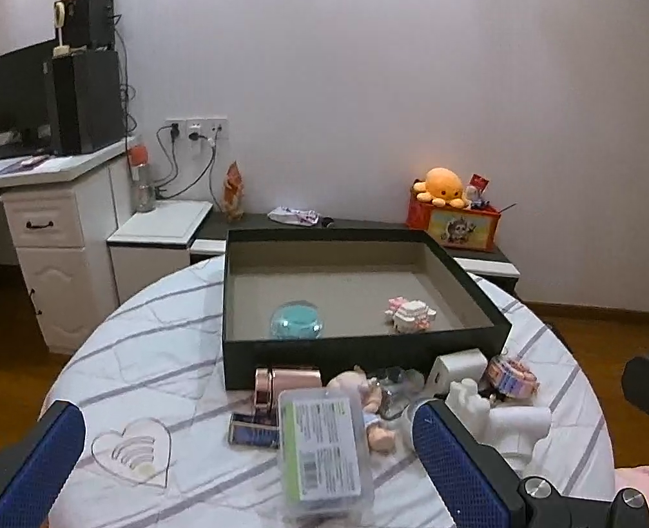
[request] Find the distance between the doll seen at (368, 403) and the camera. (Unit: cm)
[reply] I'd say 29.1cm.
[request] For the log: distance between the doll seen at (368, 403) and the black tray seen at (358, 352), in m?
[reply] Just about 0.052m.
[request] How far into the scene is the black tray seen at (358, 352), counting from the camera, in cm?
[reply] About 33.2cm.
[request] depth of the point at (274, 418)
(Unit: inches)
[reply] That's 11.1in.
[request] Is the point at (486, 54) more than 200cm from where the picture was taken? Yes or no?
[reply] No.
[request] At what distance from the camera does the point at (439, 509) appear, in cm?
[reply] Depth: 23.7cm.
